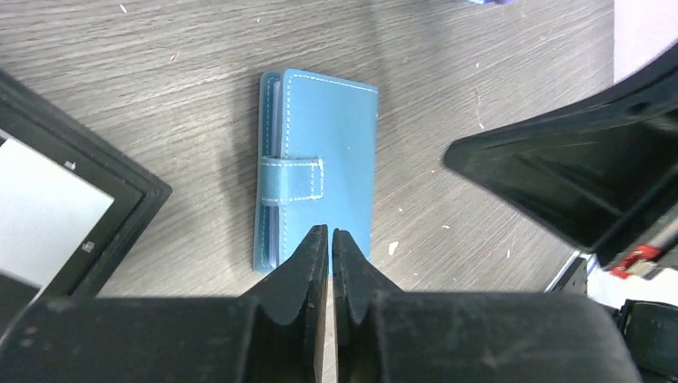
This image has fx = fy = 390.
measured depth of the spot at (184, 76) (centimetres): 17.1
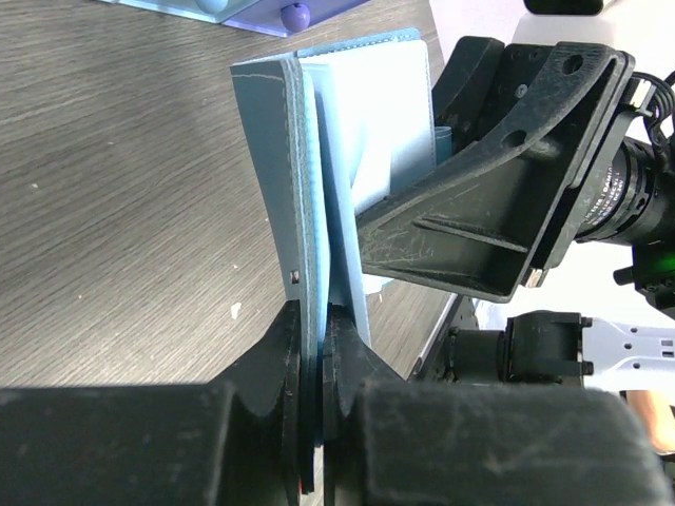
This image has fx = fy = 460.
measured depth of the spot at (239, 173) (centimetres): 29.7
